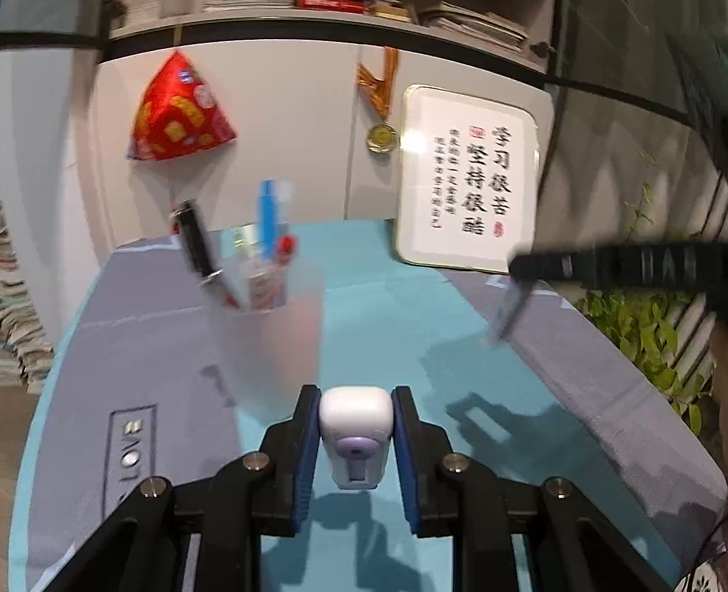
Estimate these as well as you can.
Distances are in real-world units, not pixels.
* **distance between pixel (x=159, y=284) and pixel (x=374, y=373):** 25.7 centimeters
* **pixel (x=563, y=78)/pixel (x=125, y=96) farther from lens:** pixel (x=563, y=78)
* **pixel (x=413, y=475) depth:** 7.6 centimeters
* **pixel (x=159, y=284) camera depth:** 33.5 centimeters
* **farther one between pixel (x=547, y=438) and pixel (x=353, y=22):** pixel (x=353, y=22)
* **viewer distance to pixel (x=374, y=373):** 26.8 centimeters
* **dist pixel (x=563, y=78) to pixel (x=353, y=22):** 53.1 centimeters
